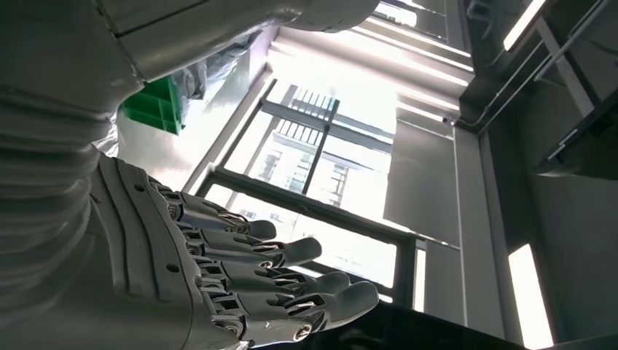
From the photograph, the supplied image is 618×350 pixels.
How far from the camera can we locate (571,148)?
0.904m

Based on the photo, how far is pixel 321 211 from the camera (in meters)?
2.726
